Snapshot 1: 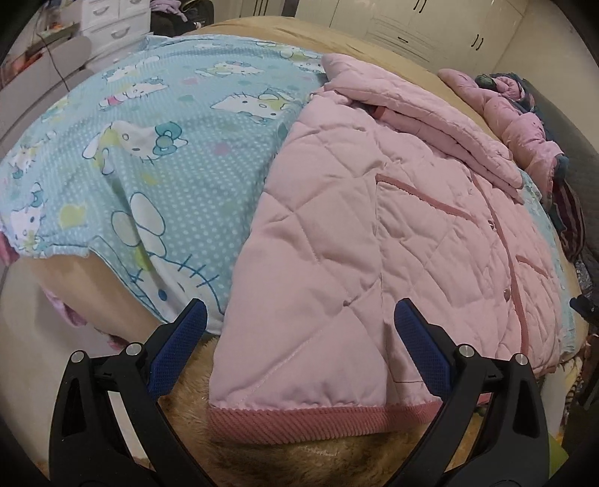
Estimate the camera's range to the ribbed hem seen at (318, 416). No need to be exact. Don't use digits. seven centimetres
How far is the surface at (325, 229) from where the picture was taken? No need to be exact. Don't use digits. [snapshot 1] thirteen centimetres
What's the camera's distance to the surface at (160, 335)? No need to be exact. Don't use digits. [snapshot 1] seven centimetres
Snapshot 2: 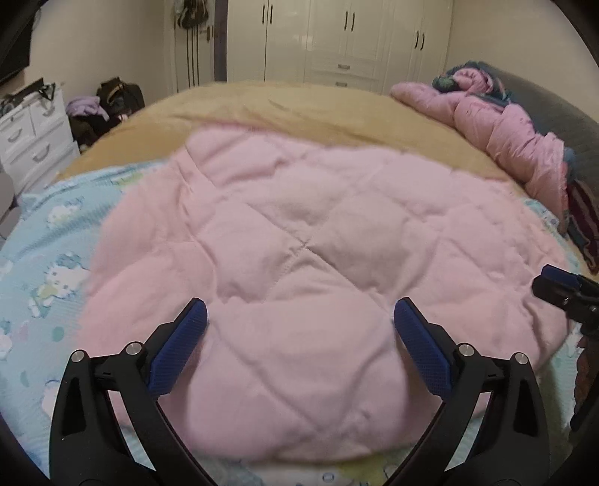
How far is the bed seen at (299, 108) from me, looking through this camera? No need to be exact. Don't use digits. sixty-nine centimetres
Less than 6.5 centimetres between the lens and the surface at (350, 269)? no
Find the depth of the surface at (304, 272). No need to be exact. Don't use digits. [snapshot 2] twelve centimetres
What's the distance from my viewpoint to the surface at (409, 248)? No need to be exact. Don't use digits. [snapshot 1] sixteen centimetres
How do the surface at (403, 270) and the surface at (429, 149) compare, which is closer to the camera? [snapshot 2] the surface at (403, 270)
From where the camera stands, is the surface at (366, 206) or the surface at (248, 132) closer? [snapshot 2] the surface at (366, 206)
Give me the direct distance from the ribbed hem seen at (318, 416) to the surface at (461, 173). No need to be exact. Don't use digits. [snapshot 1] thirty-six centimetres
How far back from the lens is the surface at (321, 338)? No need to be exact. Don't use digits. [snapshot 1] nine centimetres
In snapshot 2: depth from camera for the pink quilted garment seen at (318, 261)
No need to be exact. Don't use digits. thirteen centimetres
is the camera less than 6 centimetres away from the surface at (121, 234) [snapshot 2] no
